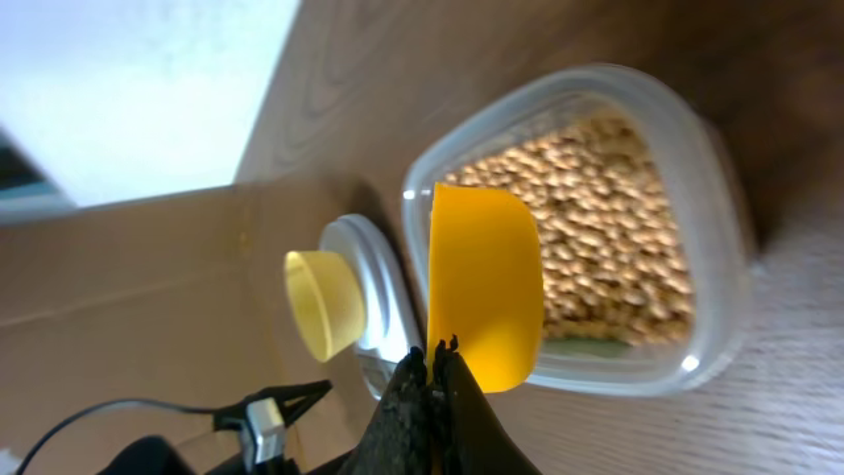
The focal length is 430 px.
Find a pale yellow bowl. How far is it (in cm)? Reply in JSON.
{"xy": [323, 289], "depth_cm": 40.2}
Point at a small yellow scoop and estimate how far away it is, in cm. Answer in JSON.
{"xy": [484, 264], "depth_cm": 11.3}
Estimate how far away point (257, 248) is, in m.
1.040
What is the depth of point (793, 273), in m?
0.160
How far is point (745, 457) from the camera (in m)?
0.189
